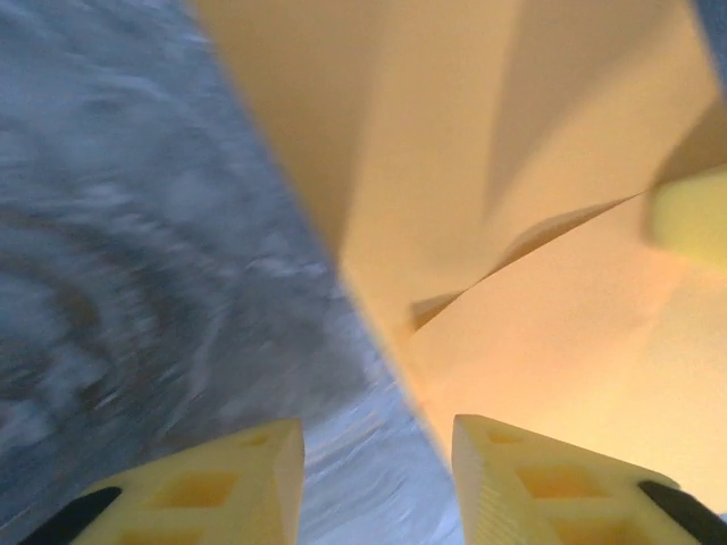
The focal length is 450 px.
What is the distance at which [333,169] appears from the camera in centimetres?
9.6

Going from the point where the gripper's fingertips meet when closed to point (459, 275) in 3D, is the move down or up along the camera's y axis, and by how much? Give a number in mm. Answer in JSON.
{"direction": "up", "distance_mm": 34}

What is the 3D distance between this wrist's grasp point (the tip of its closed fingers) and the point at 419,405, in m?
0.03

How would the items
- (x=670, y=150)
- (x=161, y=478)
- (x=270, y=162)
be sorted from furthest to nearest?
1. (x=670, y=150)
2. (x=270, y=162)
3. (x=161, y=478)

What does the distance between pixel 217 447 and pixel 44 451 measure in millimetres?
32

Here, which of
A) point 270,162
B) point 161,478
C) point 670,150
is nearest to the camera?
point 161,478

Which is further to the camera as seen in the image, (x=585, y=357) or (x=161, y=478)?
(x=585, y=357)

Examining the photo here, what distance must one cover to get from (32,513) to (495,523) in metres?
0.08

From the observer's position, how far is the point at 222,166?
86 millimetres

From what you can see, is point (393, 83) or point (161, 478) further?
point (393, 83)

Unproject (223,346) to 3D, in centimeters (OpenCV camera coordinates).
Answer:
(-3.0, 1.5, 9.1)

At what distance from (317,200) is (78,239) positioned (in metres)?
0.04

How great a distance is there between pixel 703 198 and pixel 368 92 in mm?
81

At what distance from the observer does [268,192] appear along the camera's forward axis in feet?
0.30

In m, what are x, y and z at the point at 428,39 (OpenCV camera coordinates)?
(0.014, -0.054, 0.102)

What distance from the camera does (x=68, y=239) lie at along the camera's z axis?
0.250ft

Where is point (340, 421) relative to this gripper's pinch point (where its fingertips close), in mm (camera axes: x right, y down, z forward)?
(-8, 0, 13)

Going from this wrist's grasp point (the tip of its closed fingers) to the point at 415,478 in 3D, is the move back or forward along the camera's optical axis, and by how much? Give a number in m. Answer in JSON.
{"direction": "forward", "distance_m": 0.026}

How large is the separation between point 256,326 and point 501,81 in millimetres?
84

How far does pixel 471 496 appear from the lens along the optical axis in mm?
79

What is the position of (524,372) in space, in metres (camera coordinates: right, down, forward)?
(0.045, 0.029, 0.128)

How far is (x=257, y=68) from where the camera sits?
0.09m

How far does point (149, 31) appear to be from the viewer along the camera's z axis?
0.08m

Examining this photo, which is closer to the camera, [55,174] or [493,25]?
[55,174]

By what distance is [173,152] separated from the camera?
0.268 ft

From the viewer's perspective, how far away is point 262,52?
86mm

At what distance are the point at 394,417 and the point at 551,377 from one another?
5.2 cm
